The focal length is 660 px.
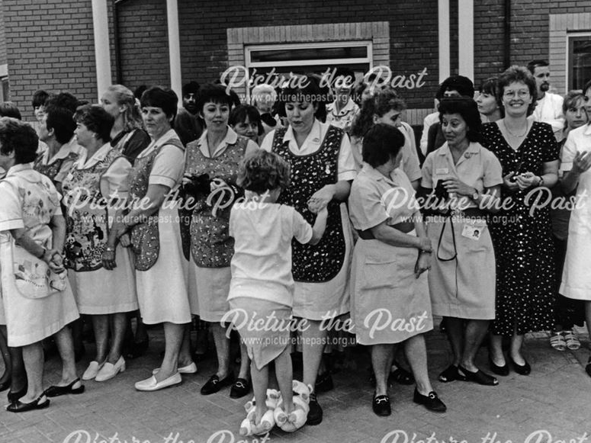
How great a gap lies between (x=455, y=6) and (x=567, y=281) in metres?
5.67

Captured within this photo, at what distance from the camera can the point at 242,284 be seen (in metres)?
3.80

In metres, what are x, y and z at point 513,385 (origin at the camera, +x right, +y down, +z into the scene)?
(1.49, 1.12, 4.46)

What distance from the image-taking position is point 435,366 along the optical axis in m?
4.94

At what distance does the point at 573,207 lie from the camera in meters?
4.67

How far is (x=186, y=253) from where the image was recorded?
4936mm

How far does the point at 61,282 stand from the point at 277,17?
6227 mm

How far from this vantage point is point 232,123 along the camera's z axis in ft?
18.0

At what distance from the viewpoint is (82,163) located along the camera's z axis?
481 cm

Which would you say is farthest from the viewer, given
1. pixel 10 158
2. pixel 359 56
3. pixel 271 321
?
pixel 359 56

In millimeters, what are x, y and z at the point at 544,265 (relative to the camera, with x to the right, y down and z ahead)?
(1771, 316, 4608)

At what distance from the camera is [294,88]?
419cm

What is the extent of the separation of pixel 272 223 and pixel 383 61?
6272mm

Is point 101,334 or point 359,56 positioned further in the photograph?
point 359,56

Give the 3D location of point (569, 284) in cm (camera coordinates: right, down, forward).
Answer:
(200, 46, 472)

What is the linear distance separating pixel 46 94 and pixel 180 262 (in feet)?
9.41

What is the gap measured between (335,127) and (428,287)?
121 cm

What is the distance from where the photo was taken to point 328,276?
4199 mm

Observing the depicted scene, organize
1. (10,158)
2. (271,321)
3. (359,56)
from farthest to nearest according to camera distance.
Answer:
1. (359,56)
2. (10,158)
3. (271,321)

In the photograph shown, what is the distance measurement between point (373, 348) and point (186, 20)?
711cm

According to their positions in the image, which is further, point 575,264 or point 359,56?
point 359,56

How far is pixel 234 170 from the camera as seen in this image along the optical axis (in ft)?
14.8
